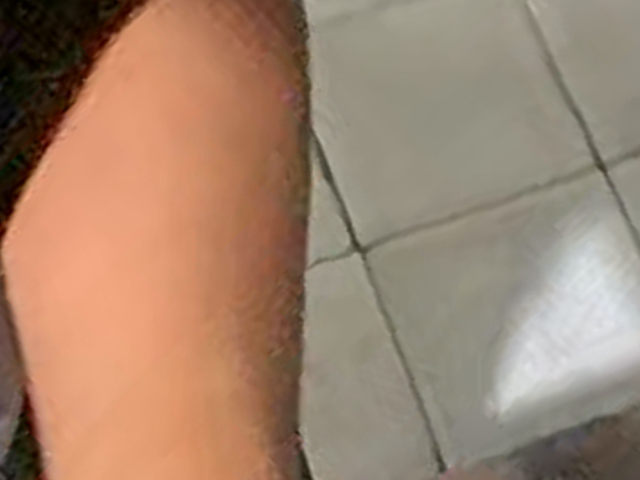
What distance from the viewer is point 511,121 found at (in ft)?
5.251

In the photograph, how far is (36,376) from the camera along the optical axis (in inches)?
14.42

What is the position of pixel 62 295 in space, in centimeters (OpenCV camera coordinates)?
(-6.7, 1.5, 37.0)

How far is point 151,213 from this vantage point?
1.223 ft

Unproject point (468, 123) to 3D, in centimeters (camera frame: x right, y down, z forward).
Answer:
(17.0, -13.3, 160.2)

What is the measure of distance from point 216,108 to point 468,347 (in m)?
1.133

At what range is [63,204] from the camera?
375 millimetres

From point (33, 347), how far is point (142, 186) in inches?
2.00

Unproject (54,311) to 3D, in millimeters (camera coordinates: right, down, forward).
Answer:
(-69, 19, 370)

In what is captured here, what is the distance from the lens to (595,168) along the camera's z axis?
5.234 ft

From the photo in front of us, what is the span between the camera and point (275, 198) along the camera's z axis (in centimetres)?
38.2

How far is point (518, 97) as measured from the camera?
161.7cm

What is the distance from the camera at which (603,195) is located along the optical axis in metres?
1.587

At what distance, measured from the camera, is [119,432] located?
1.149ft
